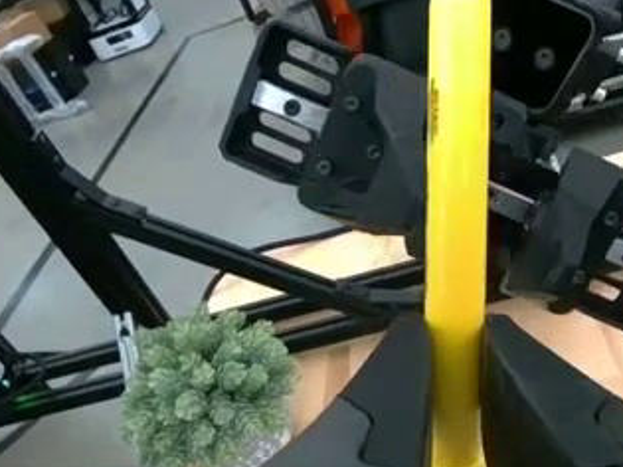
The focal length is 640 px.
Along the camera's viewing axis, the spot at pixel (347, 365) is 622 mm out.
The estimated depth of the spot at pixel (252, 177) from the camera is 2828 mm.
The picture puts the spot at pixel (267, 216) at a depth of 2511 mm.
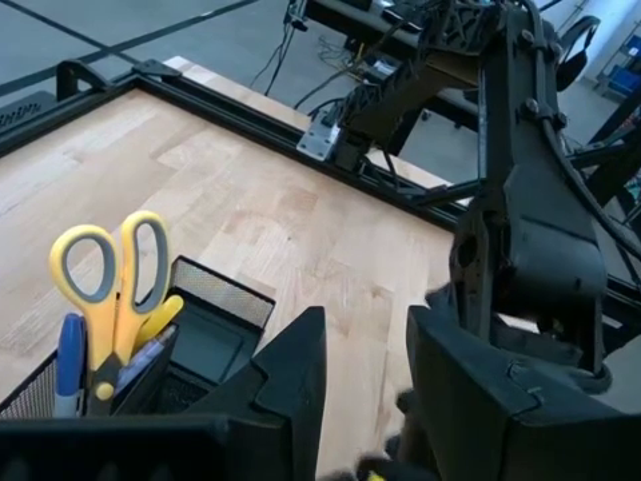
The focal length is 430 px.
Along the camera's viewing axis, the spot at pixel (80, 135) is 562 mm out.
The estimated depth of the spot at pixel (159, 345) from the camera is 283 mm.
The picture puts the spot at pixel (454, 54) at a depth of 368 mm.
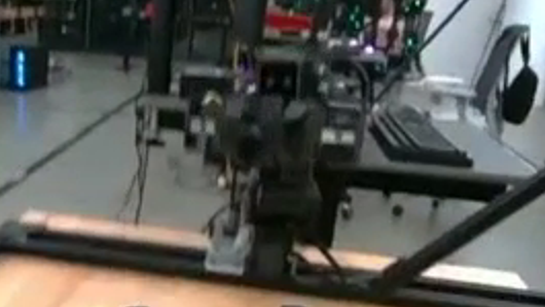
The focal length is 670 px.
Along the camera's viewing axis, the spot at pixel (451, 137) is 1528 mm out.
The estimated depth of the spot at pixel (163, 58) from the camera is 1364 mm.
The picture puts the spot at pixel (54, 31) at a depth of 5724 mm.
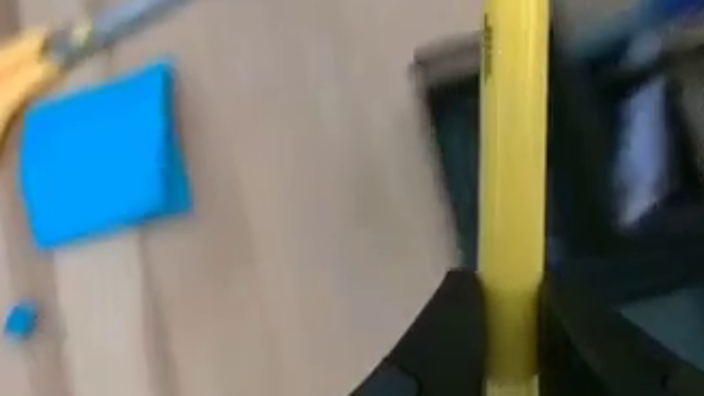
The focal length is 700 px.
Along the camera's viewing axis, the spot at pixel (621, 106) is 216 mm out.
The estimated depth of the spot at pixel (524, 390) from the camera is 98 mm.
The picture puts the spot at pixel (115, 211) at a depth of 328 mm.
